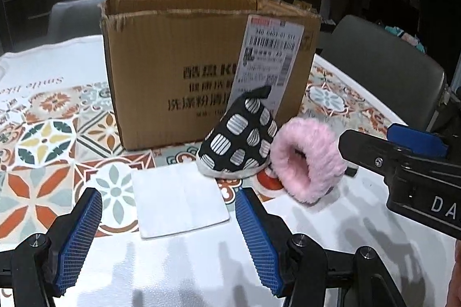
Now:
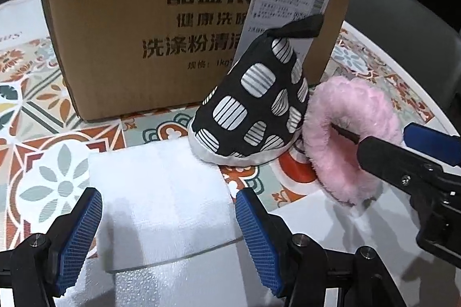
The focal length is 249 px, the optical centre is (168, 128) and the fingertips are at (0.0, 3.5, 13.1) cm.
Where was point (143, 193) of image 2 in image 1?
[167, 194]
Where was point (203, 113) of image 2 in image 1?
[204, 145]
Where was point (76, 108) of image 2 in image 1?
[122, 142]
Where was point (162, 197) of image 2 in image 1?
[179, 196]
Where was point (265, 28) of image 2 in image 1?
[246, 89]
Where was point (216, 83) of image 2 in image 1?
[213, 126]
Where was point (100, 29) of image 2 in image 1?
[143, 94]
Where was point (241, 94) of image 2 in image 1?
[227, 133]
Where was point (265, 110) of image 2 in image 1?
[243, 142]
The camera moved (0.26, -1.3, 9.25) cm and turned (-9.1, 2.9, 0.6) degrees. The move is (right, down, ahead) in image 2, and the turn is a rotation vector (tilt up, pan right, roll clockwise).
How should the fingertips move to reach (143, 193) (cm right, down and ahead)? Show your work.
Match in image 1: (167, 194)
Lens distortion: small
With the camera's turn undone = (167, 194) rotated by (9.1, -2.9, -0.6) degrees = (155, 153)
Shift in y = 153 - 193 = -40 px
Pixels from centre = 153 - 128 = 25 px
Depth = (focal length * move down - pixels from centre * move ahead) / shift = (249 * (-1.3) - 25 * 9.25) / (-40) = (-323.7 - 231.25) / (-40) = -554.95 / (-40) = 13.9 cm
Right of the camera = (x - centre x) * depth / focal length = (143 - 168) * 13.9 / 249 = -1.4 cm
Down from the camera = (y - centre y) * depth / focal length = (193 - 128) * 13.9 / 249 = 3.6 cm
From the fingertips = (right, down, depth) - fingertips = (-1.4, 3.6, 13.9) - (0.0, 3.5, 13.1) = (-1.4, 0.1, 0.8) cm
Would closing now pinch that exact spot? maybe
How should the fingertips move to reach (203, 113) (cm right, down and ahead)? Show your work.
Match in image 1: (204, 145)
Lens distortion: too large to triangulate
Depth ≈ 14.6 cm
Right of the camera = (x - centre x) * depth / focal length = (203 - 168) * 14.6 / 249 = 2.1 cm
Down from the camera = (y - centre y) * depth / focal length = (113 - 128) * 14.6 / 249 = -0.9 cm
From the fingertips = (right, down, depth) - fingertips = (2.1, -0.9, 14.6) - (0.0, 3.5, 13.1) = (2.1, -4.4, 1.5) cm
Would closing now pinch that exact spot? no
